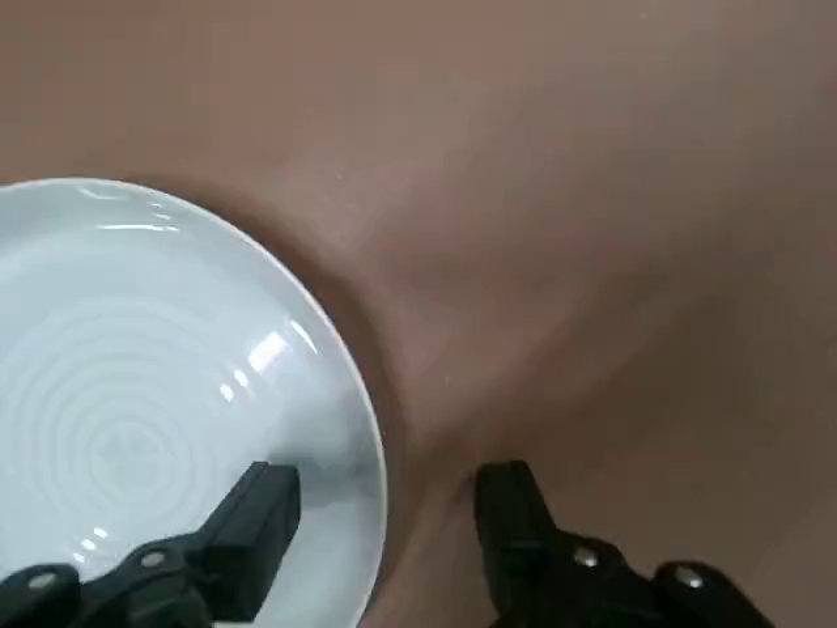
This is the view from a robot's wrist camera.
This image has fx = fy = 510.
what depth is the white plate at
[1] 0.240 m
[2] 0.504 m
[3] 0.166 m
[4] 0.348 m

[3]

